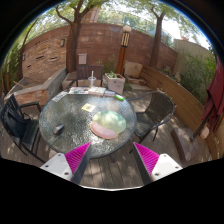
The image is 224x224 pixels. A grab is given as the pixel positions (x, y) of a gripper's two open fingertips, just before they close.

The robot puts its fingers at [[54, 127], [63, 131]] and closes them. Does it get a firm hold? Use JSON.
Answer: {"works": true}

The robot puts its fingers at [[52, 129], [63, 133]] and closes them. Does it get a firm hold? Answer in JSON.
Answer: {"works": true}

